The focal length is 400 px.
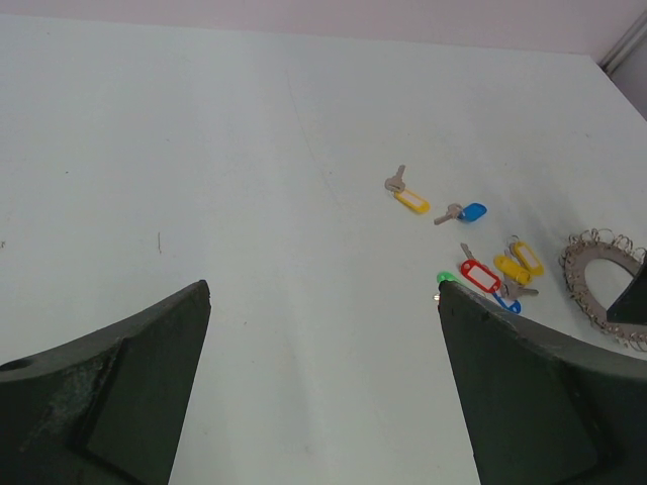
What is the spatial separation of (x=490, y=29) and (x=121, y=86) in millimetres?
628

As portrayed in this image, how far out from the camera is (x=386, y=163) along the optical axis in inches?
20.69

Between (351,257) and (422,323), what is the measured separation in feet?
0.339

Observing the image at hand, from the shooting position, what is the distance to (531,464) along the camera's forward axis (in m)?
0.084

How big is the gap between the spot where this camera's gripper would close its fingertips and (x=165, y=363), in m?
0.061

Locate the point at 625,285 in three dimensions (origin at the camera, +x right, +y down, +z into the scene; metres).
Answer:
(0.386, 0.052, 0.505)

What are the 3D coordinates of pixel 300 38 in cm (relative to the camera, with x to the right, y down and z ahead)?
(-4.2, -33.1, 62.8)

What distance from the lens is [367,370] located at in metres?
0.375

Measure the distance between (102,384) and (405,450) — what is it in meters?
0.327

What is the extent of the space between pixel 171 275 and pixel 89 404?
322 millimetres

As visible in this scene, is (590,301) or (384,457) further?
(590,301)

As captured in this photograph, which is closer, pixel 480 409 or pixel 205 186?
pixel 480 409

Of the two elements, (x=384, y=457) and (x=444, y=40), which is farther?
(x=444, y=40)

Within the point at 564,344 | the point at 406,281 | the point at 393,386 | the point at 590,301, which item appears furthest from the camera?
the point at 590,301

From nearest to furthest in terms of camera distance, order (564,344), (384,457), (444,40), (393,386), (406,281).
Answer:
(564,344), (384,457), (393,386), (406,281), (444,40)

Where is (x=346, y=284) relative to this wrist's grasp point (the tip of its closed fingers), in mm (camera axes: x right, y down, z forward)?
(22, 24, 270)

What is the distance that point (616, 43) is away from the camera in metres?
0.817

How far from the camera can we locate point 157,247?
0.392 meters

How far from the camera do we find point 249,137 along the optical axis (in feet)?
1.624

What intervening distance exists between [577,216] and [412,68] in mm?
346

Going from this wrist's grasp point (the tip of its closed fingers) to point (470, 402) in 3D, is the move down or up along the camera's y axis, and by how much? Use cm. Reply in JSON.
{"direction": "down", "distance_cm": 3.0}

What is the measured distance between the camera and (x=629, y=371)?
7.0 cm

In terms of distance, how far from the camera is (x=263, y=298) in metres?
0.389

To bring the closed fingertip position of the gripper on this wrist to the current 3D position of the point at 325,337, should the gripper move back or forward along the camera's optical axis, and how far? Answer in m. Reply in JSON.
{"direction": "forward", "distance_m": 0.234}

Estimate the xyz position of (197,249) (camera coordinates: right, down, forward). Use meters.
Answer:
(-0.131, 0.004, 0.400)

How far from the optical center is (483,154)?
58.0cm

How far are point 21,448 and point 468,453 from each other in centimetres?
37.8
